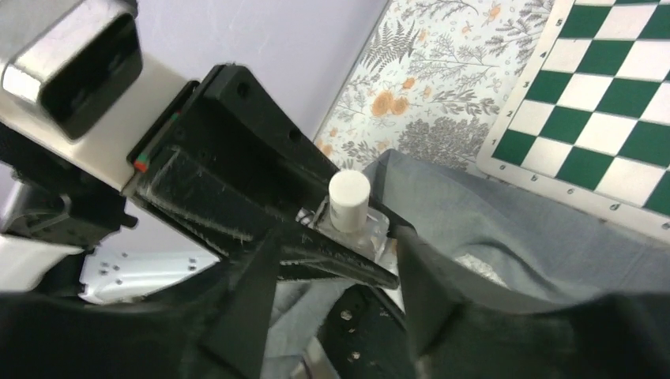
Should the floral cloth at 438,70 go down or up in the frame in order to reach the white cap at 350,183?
down
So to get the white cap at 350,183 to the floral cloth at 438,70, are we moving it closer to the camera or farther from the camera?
farther
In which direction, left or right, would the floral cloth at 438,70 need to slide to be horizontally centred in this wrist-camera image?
left
